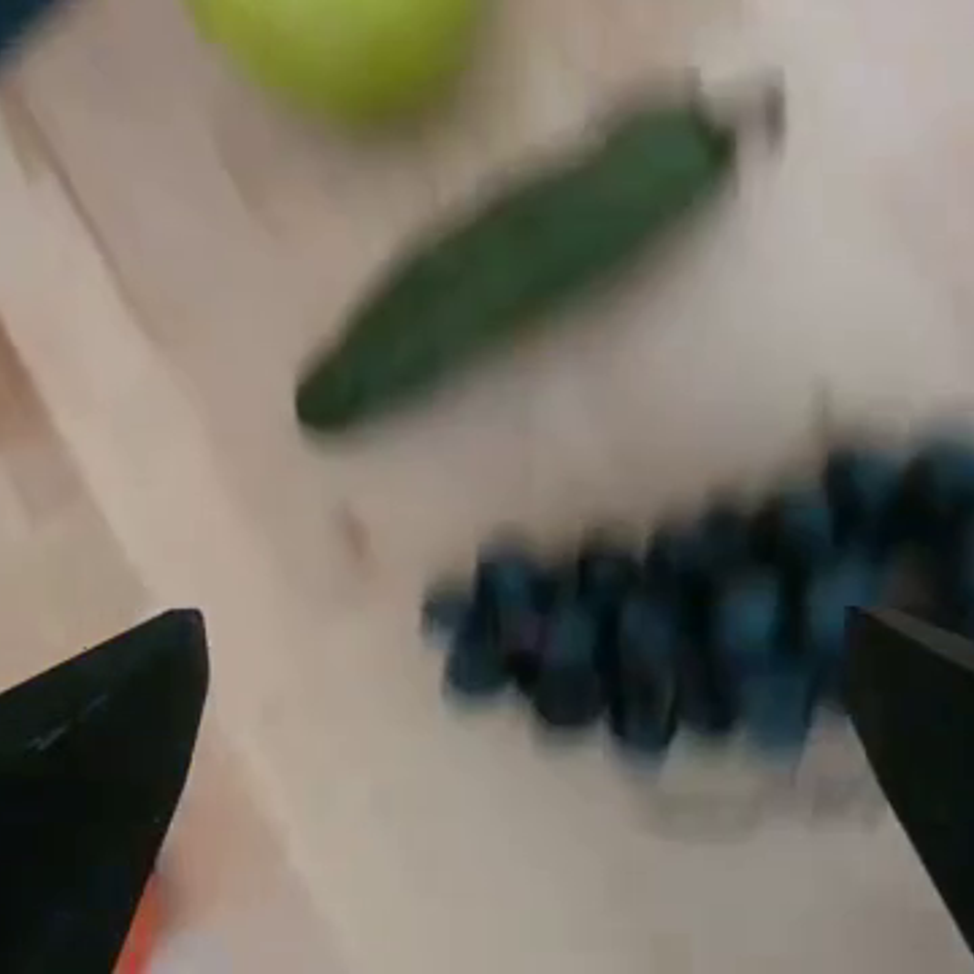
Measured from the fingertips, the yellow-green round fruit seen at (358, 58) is 14.6 centimeters away.
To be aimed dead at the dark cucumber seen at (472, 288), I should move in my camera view up.
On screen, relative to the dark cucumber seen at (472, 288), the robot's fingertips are lower.
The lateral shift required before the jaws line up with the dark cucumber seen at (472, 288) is 0.2 centimeters to the left.
